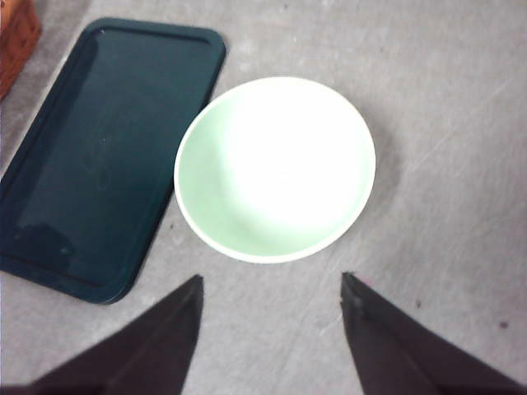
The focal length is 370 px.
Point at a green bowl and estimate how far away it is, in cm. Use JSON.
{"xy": [275, 169], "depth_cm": 31.2}
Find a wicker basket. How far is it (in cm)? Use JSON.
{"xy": [20, 25], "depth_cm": 37.0}
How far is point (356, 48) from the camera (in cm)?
33.6
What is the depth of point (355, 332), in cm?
10.7
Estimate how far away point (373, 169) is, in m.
0.237
